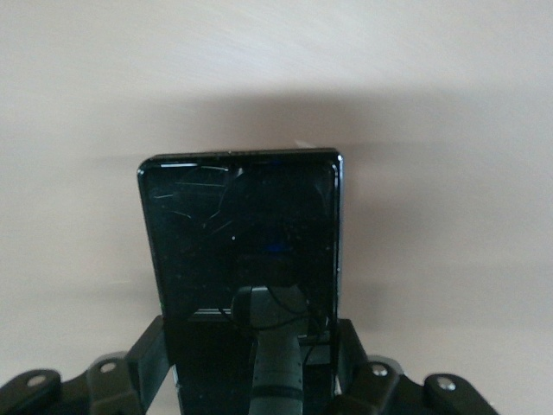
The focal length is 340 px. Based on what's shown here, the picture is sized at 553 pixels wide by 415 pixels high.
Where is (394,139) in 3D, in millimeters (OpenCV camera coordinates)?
(51, -30, 147)

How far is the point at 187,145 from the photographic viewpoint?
15.4 centimetres

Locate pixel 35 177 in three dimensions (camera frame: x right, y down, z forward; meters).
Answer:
(-0.121, -0.015, 0.164)

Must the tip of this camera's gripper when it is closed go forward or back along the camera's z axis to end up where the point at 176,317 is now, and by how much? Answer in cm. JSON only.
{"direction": "back", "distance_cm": 3.4}

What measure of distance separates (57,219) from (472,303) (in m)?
0.219

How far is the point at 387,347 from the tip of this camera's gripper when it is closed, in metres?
0.075

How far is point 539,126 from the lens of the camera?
0.463 feet

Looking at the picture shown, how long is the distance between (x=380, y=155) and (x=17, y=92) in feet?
0.549

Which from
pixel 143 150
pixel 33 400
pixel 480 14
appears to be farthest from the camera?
pixel 143 150

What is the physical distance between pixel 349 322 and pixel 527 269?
0.096 m

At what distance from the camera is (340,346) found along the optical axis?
0.422 ft

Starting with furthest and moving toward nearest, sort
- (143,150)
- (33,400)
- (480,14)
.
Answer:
(143,150) > (480,14) > (33,400)

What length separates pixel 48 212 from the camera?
0.170 metres

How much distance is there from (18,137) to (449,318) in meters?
0.234

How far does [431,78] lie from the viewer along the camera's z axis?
0.452 feet

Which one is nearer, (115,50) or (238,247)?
(238,247)

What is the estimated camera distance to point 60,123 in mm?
154

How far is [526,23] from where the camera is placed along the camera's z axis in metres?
0.129

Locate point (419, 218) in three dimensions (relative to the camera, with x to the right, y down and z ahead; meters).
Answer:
(0.067, 0.004, 0.158)

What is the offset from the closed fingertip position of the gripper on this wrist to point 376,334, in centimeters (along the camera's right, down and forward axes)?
(6.4, 0.8, 1.7)

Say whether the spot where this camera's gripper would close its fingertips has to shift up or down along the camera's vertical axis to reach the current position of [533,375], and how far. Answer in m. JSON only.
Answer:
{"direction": "down", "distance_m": 0.032}

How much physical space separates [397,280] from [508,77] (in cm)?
10.2

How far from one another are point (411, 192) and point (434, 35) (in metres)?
0.066

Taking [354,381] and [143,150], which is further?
[143,150]

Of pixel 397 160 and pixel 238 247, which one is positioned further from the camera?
pixel 397 160

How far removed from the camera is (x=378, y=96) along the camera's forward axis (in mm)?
141

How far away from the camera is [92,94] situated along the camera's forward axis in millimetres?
149
